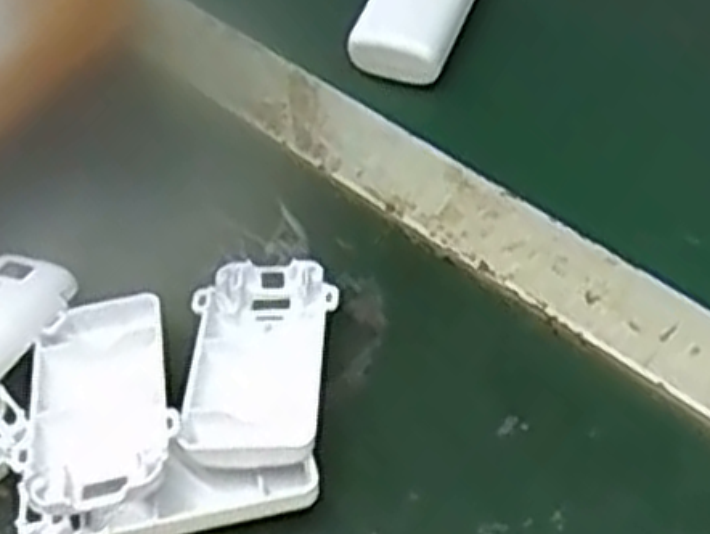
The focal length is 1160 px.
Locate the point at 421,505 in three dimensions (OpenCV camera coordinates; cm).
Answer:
(2.3, 8.0, 39.9)

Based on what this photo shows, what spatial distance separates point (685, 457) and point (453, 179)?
14.8 cm

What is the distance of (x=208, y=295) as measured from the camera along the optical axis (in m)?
0.44

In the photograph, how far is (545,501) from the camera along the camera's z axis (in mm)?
399

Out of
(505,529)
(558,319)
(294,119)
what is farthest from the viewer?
(294,119)

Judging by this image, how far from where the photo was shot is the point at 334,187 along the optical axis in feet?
1.60

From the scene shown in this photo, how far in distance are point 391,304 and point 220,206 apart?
80mm

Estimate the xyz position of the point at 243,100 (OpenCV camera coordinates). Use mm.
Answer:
(-49, -73, 511)

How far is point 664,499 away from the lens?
398 mm

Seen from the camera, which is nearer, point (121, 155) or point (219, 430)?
point (219, 430)

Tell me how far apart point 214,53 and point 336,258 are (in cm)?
12.3

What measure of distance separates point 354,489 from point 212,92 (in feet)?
0.64

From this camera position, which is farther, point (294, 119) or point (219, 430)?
point (294, 119)

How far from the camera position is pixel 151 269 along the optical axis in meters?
0.45

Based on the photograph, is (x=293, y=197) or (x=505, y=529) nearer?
(x=505, y=529)

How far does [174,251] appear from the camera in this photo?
450 millimetres

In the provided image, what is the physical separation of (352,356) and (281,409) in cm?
3.5

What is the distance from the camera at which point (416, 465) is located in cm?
40.8

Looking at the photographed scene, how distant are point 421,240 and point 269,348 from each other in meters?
0.08

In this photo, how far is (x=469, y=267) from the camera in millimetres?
461

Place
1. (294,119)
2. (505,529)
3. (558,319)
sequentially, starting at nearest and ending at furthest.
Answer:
(505,529), (558,319), (294,119)

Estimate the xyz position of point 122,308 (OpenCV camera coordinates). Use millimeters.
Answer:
(-86, 15, 439)

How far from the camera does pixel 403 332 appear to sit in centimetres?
44.6
